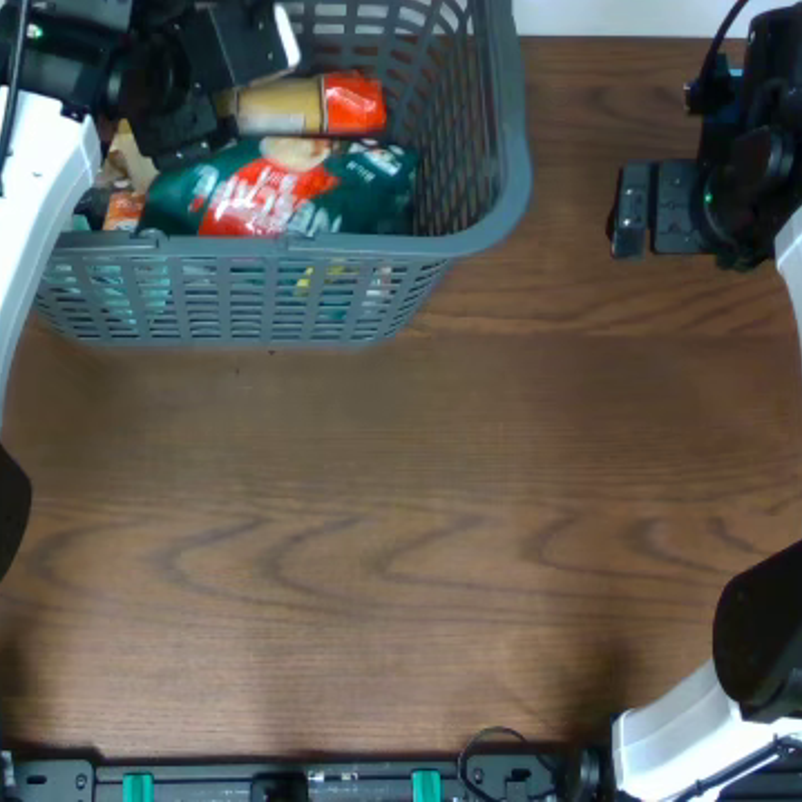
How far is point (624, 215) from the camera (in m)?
0.725
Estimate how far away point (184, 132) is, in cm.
71.1
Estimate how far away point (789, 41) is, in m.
0.585
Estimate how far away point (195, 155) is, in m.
0.734
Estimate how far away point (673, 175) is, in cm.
70.0
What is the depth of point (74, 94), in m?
0.527
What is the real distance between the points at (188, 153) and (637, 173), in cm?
32.0
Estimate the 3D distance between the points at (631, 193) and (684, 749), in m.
0.374
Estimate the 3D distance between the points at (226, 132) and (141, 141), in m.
0.061
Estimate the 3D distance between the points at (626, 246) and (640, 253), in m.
0.011
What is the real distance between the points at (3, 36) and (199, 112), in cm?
19.1
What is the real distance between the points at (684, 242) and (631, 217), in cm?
4.2
